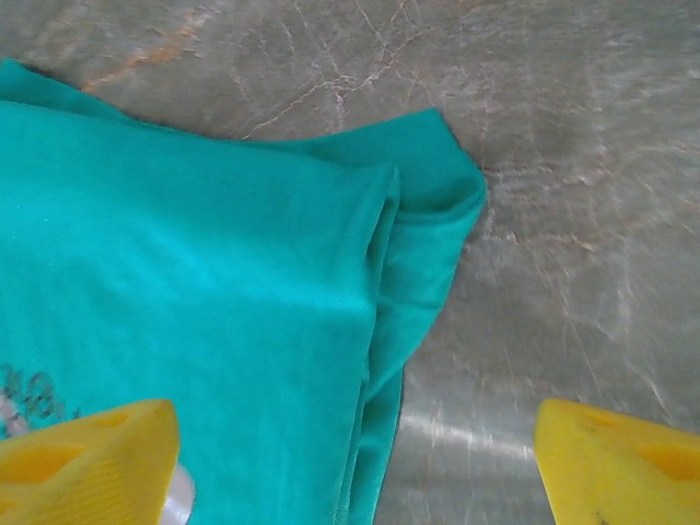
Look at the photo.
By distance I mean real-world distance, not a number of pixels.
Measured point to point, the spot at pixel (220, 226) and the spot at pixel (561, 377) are 119 mm apart.
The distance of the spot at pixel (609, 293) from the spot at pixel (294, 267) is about 95 mm.
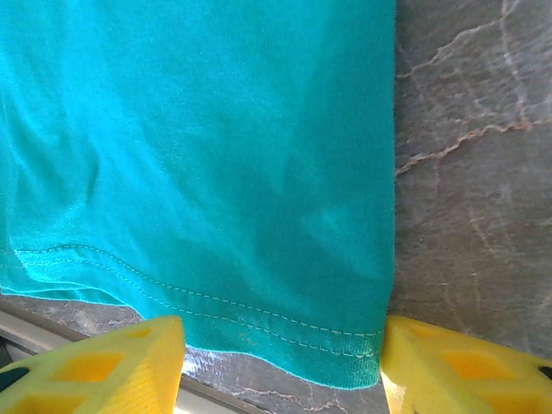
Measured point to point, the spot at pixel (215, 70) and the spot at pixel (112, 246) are 74 mm apart.
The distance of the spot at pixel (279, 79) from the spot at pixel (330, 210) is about 32 mm.
